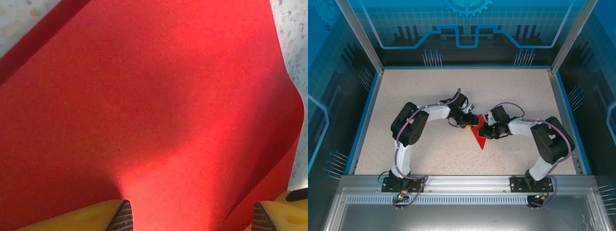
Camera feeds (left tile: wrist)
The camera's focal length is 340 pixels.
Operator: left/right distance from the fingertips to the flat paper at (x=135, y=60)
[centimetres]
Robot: Left 1.4 cm.
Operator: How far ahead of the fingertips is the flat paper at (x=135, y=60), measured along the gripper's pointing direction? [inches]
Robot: 0.3 in.
